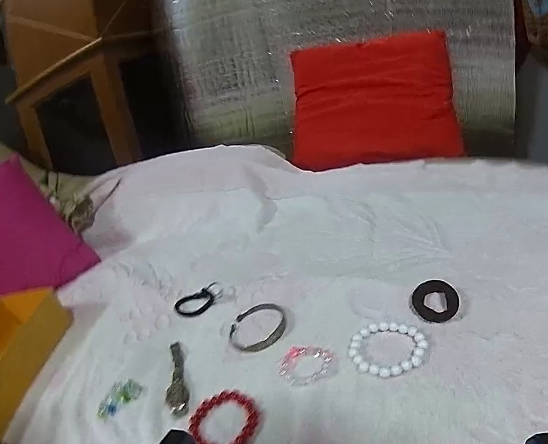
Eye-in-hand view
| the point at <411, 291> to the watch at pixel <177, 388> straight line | 25 cm |
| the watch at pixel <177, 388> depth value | 34 cm |
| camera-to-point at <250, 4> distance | 100 cm |
